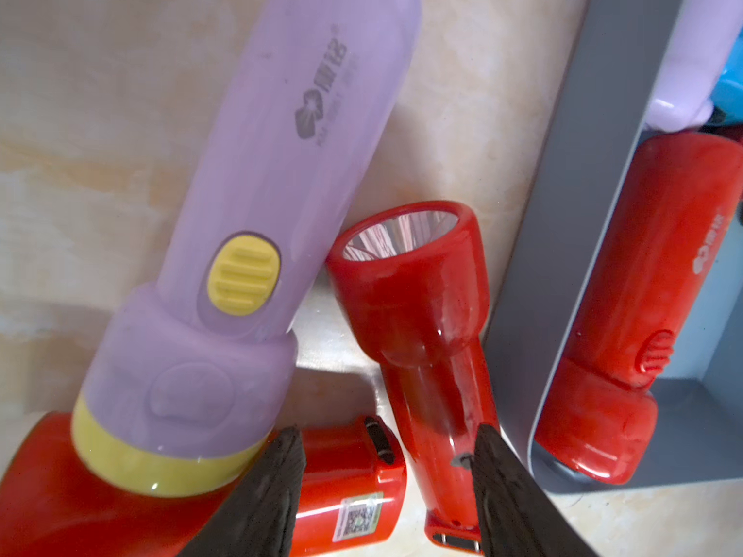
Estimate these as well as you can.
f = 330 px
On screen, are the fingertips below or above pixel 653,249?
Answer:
below
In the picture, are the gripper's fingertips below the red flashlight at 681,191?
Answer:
yes
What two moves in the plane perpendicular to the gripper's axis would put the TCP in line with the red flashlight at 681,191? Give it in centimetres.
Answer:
right by 10.2, up by 5.9
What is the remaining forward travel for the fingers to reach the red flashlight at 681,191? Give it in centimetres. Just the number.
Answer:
4.7
